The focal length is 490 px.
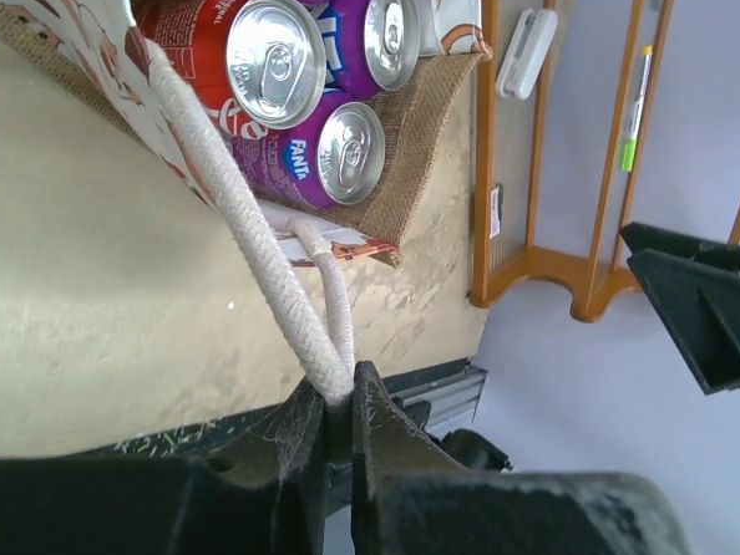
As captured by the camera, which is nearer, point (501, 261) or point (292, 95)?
point (292, 95)

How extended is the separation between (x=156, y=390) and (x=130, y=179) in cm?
14.8

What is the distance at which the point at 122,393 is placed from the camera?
1.047ft

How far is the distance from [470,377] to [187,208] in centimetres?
60.7

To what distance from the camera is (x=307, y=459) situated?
7.9cm

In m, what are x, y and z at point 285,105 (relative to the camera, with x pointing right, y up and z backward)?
(-0.037, 0.077, -0.217)

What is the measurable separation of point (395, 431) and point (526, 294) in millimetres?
755

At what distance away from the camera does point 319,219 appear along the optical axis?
0.869ft

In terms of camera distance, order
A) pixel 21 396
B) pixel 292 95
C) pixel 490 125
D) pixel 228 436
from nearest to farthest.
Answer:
pixel 292 95
pixel 21 396
pixel 228 436
pixel 490 125

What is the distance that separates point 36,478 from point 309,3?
0.815 feet

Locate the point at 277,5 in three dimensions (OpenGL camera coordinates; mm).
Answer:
(-38, 111, -198)

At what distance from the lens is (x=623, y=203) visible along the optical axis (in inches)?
26.20

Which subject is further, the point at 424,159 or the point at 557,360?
the point at 557,360

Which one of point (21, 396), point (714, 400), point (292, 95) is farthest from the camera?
point (714, 400)

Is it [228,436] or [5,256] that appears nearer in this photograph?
[5,256]

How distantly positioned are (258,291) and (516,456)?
0.62 m

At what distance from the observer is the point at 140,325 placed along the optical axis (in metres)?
0.32

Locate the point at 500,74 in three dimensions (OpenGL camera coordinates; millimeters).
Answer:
(158, 247, -590)

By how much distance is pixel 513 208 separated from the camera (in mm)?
737

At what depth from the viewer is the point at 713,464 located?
2.121 feet

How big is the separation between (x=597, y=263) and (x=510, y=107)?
0.24 metres

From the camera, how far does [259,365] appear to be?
1.359 feet

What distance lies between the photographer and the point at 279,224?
0.23 metres
